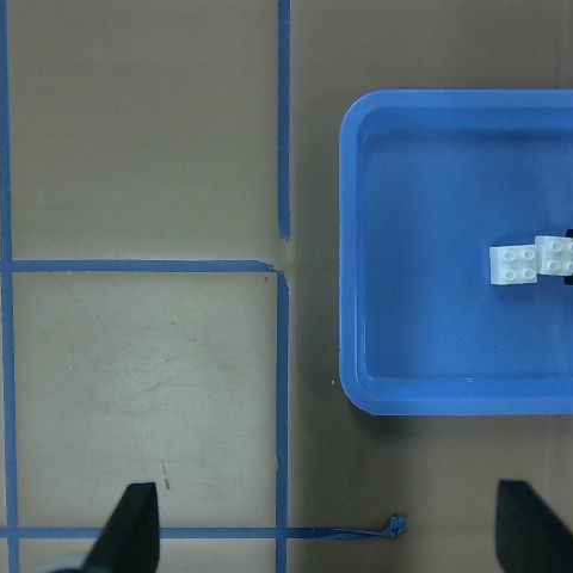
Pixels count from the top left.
How far in the gripper's pointing direction does the block @ (x=513, y=263) lie beyond the fingertips? Use a full sentence.
Answer:
In the gripper's forward direction, the gap from the tips to the block @ (x=513, y=263) measures 31.0 cm.
up or down in the cam view to aim at the blue tray @ (x=453, y=173)
Use a full sentence.
Answer:
To be aimed dead at the blue tray @ (x=453, y=173), I should move in my camera view up.
Forward gap along the tool axis between gripper tips and the blue tray @ (x=453, y=173)? Use a full sentence.
Answer:
The along-axis distance from the fingertips to the blue tray @ (x=453, y=173) works out to 33.4 cm.
In which direction and by how much should the end effector translate sideways to align with the block @ (x=513, y=263)? Use a full sentence.
Answer:
For the fingers to line up with the block @ (x=513, y=263), the hand should shift 17.4 cm to the right.
Which way should I jog the tool to line it up with the blue tray @ (x=453, y=173), left or right? Tell me briefly.
Answer:
Measured against the claw, the blue tray @ (x=453, y=173) lies right.
